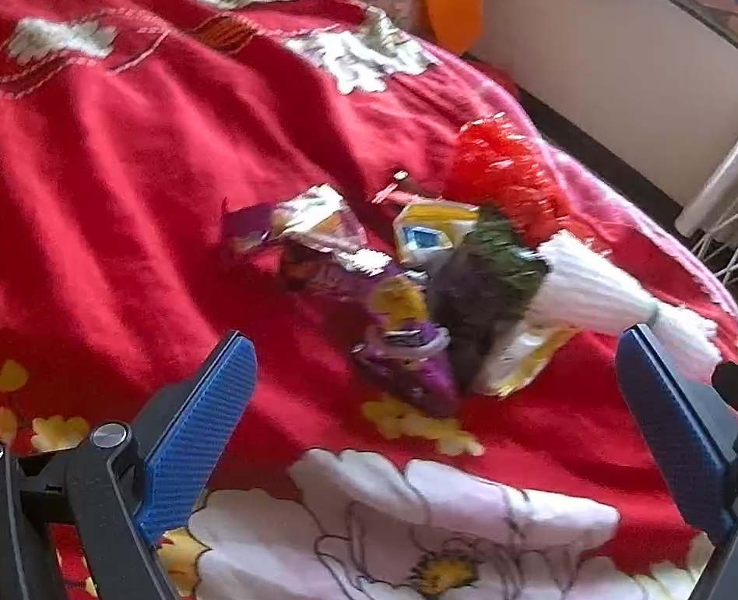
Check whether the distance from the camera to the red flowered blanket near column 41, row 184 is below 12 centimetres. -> No
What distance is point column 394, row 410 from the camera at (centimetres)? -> 19.2
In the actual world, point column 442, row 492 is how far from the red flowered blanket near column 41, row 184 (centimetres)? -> 22.3
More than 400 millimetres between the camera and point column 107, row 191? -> No
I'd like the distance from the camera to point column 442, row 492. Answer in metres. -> 0.162
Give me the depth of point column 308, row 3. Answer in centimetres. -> 43.4
